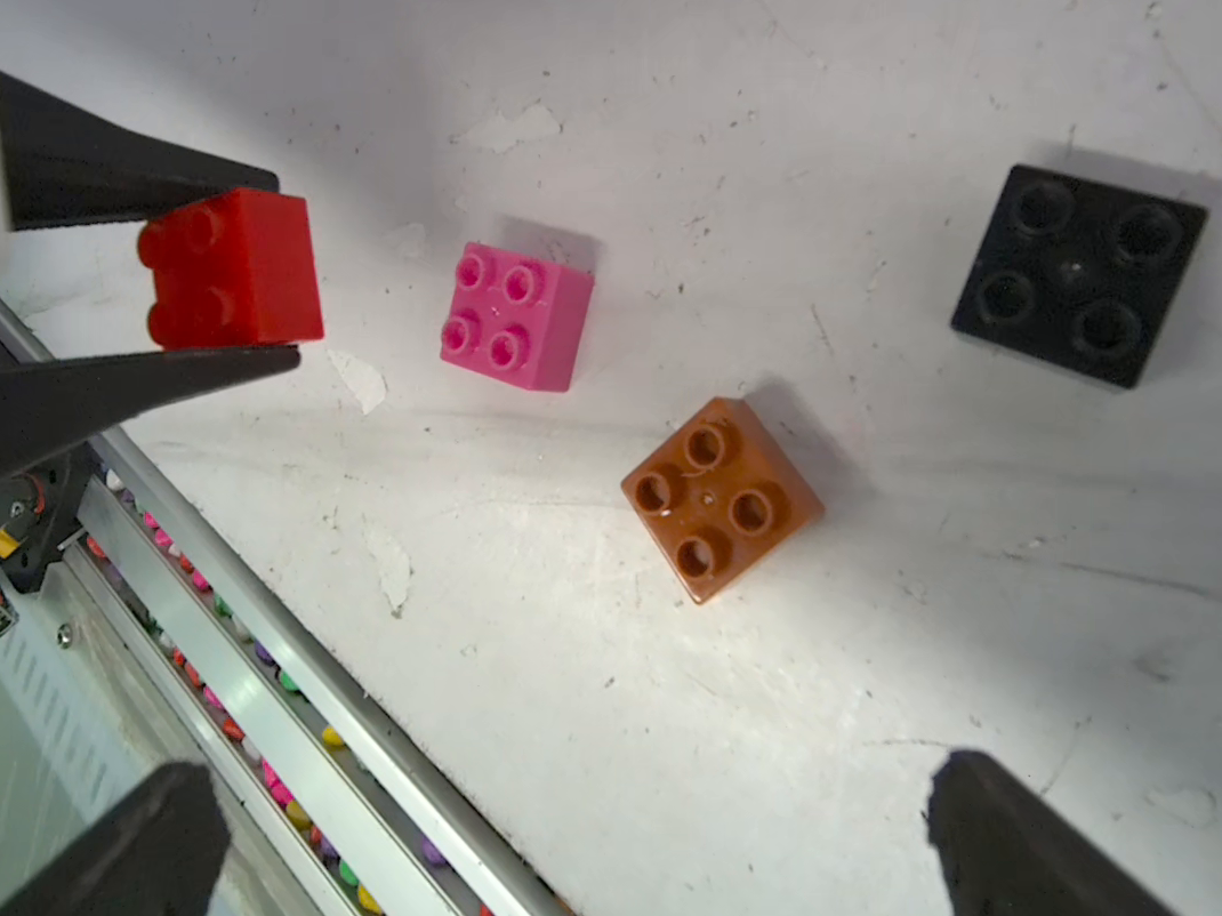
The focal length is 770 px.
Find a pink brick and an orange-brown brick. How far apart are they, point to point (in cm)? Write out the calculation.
Pink brick: pixel (513, 322), depth: about 20.1 cm
Orange-brown brick: pixel (718, 493), depth: about 17.0 cm
Difference in the image plane: about 6.0 cm
Depth difference = 20.1 - 17.0 = 3.1 cm
Distance = sqrt(difference in the image plane^2 + depth difference^2) = sqrt(6.0^2 + 3.1^2) = 6.8 cm
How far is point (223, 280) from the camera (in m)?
0.163
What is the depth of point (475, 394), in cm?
23.0
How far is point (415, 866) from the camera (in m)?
0.233
